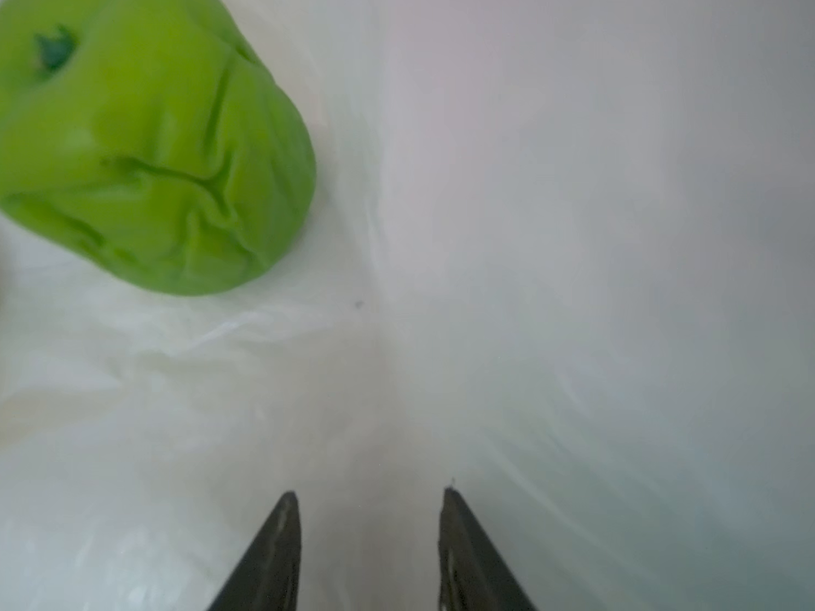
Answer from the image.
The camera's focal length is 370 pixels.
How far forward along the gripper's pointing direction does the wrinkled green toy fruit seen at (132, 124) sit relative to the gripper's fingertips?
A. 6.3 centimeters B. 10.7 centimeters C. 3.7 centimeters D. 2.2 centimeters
D
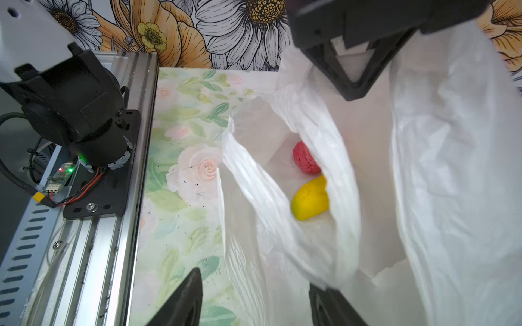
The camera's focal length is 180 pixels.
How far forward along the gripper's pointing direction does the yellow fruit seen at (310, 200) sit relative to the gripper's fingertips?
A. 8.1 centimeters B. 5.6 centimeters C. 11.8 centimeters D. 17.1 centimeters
D
